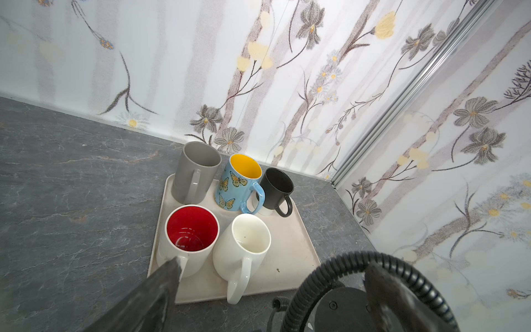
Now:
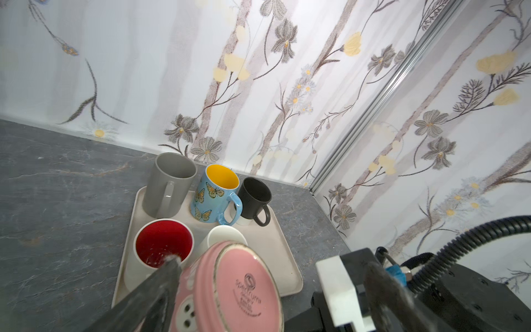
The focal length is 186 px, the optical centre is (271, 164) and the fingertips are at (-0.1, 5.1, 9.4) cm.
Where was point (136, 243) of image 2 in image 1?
[167, 226]
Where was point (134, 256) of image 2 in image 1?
[165, 239]
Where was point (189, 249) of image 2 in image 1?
[215, 235]
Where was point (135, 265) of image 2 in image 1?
[166, 246]
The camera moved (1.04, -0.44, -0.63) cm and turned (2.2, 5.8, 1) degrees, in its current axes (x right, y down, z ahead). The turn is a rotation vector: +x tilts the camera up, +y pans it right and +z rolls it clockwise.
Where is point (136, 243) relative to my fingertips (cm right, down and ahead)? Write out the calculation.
Same point in image 1: (167, 226)
Lens distortion: small
With the camera's turn undone = (167, 226) rotated by (-2.2, -5.8, -1) degrees = (140, 241)
Parallax in x = 140 − 136 = 4 px, too small to triangulate
Depth ≈ 26.2 cm
Right of the camera ≈ -19.2 cm
Down from the camera ≈ 10.5 cm
From the fingertips = (right, down, depth) − fingertips = (-19.2, 10.5, 26.2) − (-0.1, 5.1, 9.4) = (-19.1, 5.4, 16.8) cm
Between the fingers? no
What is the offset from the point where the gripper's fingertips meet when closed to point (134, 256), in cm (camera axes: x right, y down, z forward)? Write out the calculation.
Same point in image 1: (165, 239)
Lens distortion: small
With the camera's turn undone = (165, 239) rotated by (-2.2, -5.8, -1) degrees = (138, 255)
Parallax in x = 138 − 134 = 4 px, too small to triangulate
Depth ≈ 25.2 cm
Right of the camera ≈ -18.7 cm
Down from the camera ≈ 11.8 cm
From the fingertips = (right, down, depth) − fingertips = (-18.7, 11.8, 25.2) − (-0.1, 5.1, 9.4) = (-18.6, 6.7, 15.8) cm
Between the fingers? no
